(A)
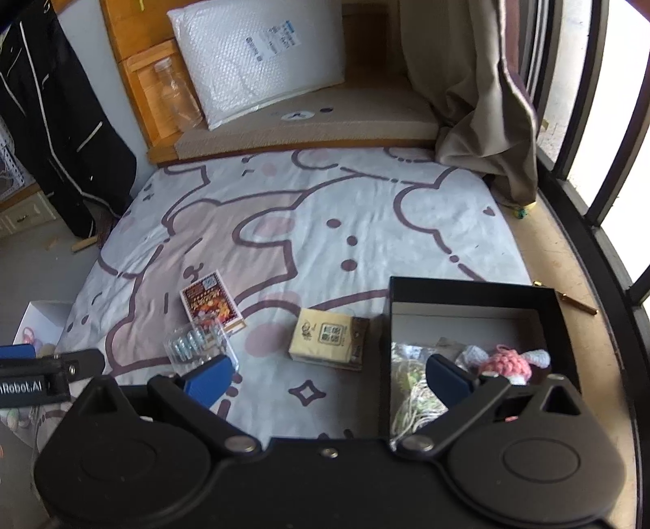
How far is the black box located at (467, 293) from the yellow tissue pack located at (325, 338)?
0.154 m
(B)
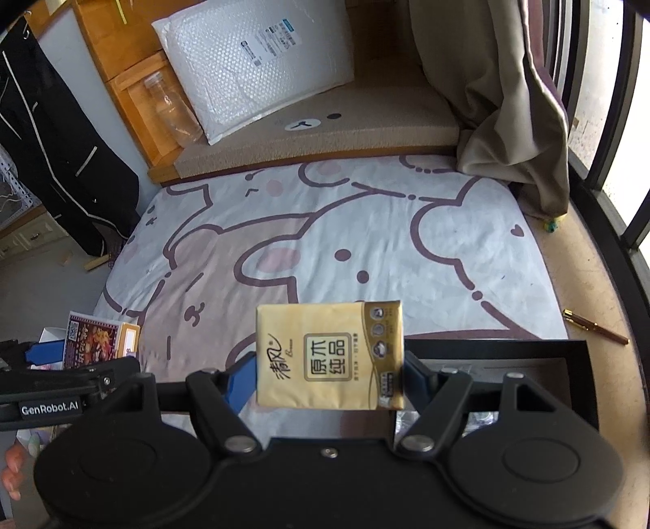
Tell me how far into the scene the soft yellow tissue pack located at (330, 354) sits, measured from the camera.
0.120 m
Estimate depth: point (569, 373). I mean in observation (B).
0.227 m
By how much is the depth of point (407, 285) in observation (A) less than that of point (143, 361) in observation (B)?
0.047 m
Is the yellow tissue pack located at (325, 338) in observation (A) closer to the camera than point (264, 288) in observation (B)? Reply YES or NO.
YES
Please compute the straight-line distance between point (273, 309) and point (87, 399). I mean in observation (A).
0.283 m
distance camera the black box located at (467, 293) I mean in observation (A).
0.292 m
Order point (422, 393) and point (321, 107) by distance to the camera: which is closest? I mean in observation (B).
point (422, 393)
